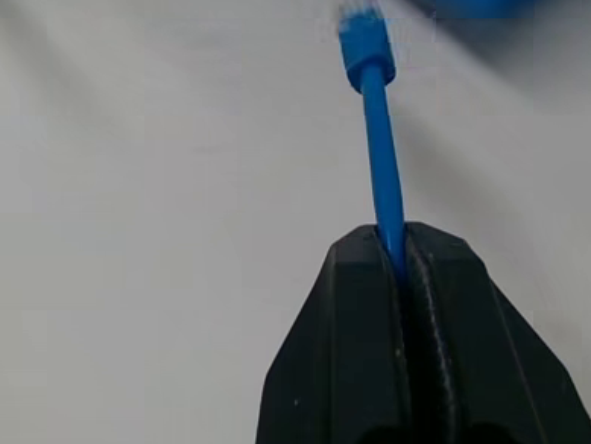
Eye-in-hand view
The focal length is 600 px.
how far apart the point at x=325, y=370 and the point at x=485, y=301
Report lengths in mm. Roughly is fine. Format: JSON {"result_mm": 21}
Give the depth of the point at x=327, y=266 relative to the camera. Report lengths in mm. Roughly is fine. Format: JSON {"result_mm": 81}
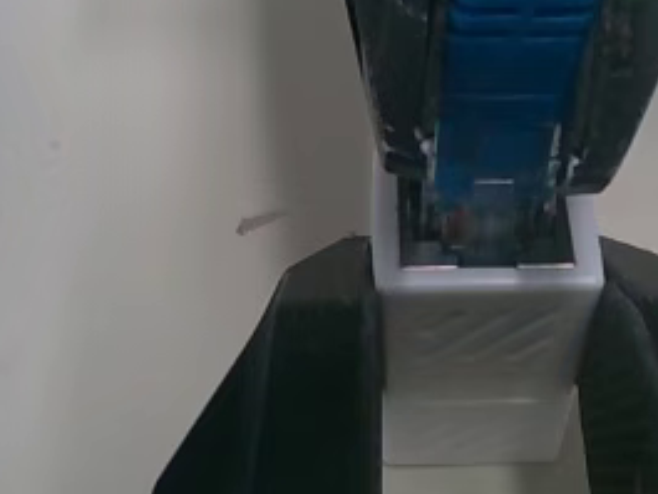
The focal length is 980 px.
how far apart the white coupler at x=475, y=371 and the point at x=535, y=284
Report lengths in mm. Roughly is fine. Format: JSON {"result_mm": 13}
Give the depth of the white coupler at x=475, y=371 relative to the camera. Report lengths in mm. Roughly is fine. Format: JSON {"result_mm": 92}
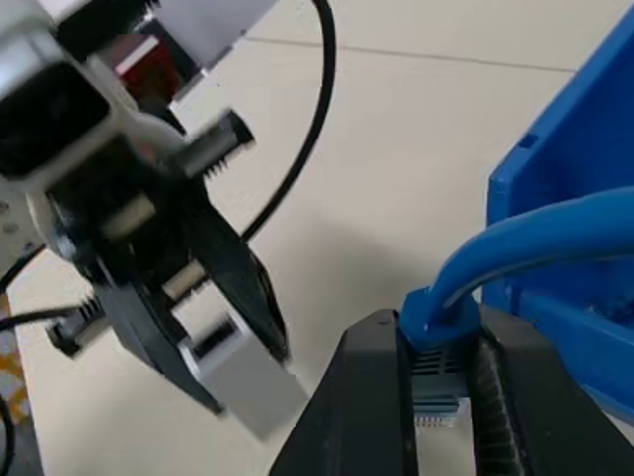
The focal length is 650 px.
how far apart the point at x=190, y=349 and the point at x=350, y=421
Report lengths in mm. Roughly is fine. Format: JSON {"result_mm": 139}
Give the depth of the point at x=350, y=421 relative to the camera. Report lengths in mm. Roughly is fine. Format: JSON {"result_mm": 67}
